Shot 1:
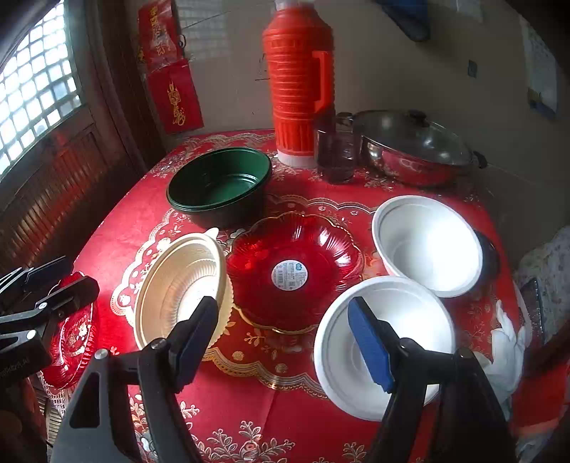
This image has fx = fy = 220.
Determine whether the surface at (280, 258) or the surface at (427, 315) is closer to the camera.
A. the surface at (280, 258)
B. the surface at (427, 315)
B

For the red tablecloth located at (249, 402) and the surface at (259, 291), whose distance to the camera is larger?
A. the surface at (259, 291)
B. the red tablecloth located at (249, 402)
A

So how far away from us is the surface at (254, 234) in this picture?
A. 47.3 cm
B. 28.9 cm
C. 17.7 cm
B

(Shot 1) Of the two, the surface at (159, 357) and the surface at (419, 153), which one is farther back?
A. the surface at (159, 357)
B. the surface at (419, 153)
B

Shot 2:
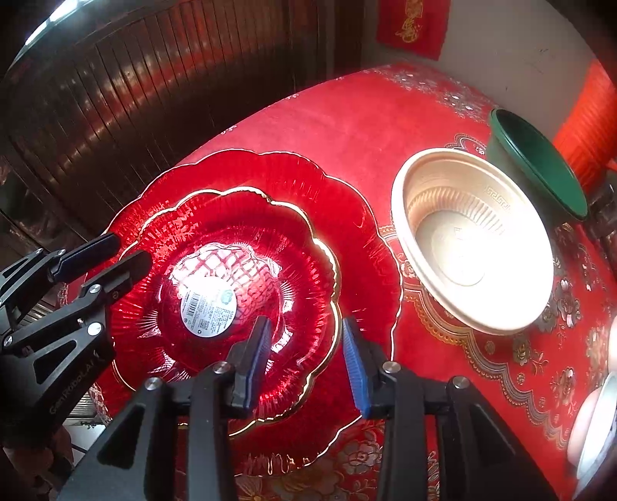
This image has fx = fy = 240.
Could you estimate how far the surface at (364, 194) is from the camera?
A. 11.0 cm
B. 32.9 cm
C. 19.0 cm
C

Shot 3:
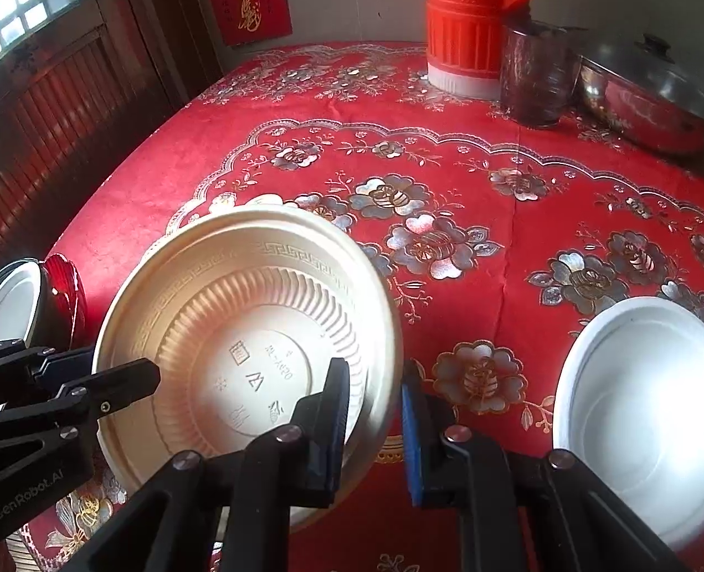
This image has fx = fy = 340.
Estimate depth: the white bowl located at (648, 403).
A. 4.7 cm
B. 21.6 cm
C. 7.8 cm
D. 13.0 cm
D

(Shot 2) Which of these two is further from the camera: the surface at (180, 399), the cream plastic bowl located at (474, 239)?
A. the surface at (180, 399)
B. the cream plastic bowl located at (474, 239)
B

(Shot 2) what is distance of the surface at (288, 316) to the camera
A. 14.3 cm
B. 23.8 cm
A

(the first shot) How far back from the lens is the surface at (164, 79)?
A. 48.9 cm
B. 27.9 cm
A

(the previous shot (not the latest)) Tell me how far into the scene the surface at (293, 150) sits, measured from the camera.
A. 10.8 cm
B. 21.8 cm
B

